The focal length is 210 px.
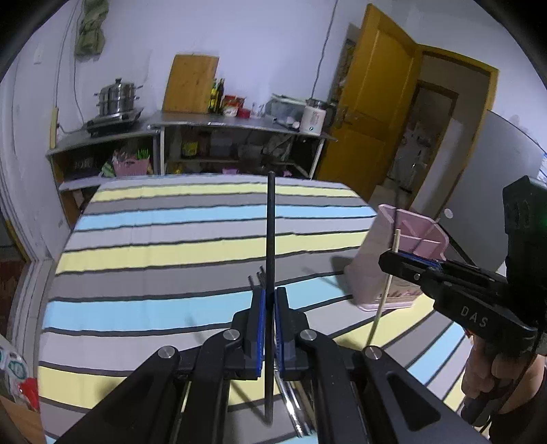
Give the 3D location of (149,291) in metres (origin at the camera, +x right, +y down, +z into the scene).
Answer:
(-0.164, 0.072, 0.245)

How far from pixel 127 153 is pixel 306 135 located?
41.71 inches

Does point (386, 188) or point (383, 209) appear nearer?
point (383, 209)

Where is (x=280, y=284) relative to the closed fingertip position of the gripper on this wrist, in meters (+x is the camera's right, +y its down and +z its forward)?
(0.015, 0.034, 0.178)

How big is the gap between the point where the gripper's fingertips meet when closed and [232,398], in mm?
148

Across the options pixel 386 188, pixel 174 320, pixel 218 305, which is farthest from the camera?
pixel 386 188

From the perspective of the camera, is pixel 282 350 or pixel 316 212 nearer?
pixel 282 350

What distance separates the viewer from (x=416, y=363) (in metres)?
0.228

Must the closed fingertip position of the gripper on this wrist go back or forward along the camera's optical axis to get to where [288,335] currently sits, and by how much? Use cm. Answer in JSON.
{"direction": "back", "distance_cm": 5.0}

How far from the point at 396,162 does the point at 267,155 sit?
2.449 meters

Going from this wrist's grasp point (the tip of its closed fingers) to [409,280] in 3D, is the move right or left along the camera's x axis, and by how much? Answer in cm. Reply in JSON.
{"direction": "right", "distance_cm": 10.7}

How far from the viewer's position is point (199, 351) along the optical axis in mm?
66

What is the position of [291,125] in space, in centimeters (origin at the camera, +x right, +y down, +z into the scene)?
(13.4, -75.3, 125.0)

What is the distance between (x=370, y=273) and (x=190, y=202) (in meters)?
0.366

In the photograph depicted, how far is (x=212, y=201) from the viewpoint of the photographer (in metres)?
0.434

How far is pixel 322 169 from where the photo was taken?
1.534 meters

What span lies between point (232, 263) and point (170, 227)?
0.136 m

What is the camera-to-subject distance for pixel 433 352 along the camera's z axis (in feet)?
0.798

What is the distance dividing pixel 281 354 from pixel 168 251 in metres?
0.286

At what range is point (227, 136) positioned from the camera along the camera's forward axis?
1.340 m

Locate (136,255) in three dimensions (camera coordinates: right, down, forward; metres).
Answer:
(-0.210, 0.027, 0.280)

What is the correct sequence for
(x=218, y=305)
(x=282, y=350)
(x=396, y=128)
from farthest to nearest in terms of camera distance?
(x=396, y=128), (x=218, y=305), (x=282, y=350)

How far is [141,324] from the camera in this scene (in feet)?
0.679

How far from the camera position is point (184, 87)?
1034mm

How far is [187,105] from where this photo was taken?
1118 mm

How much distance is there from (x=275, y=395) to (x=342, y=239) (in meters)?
0.334
